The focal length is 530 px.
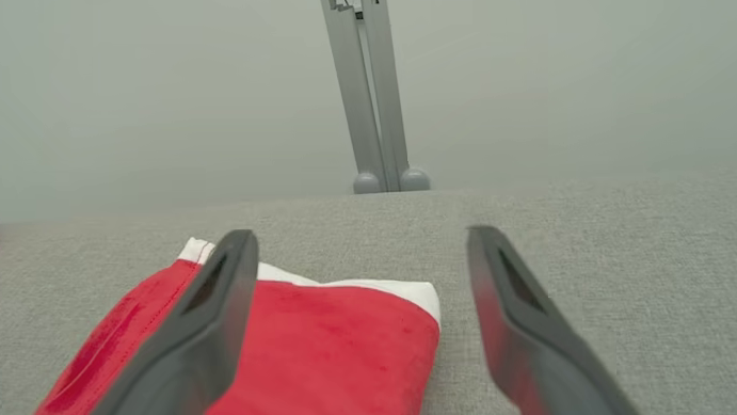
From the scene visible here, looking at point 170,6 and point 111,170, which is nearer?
point 170,6

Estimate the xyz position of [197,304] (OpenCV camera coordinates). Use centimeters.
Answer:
(-2.9, 1.6, 8.8)

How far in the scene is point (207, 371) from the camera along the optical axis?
0.266 feet

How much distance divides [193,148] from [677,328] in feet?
2.242

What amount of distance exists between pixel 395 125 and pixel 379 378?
0.528 meters

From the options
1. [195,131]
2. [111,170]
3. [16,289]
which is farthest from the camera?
[111,170]

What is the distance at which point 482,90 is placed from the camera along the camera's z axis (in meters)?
0.664

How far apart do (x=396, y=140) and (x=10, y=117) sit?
627 millimetres

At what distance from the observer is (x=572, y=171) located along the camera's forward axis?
69.8cm

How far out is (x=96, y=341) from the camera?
0.800ft

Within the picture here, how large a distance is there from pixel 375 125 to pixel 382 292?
1.598 ft

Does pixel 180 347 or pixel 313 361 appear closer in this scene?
pixel 180 347

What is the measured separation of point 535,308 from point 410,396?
0.140m

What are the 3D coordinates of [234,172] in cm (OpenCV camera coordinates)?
(-20.4, -5.3, 79.5)

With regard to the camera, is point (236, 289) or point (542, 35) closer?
point (236, 289)

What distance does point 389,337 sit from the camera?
233mm

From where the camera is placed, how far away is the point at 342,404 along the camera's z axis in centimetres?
20.4

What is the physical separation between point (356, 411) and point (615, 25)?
560 mm

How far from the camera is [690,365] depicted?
0.805ft

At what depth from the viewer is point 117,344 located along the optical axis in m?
0.243

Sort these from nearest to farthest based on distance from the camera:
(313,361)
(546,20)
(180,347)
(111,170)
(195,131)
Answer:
(180,347) → (313,361) → (546,20) → (195,131) → (111,170)

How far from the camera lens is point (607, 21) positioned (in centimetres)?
59.5

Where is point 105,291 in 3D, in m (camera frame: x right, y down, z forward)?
(-0.188, 0.061, 0.369)
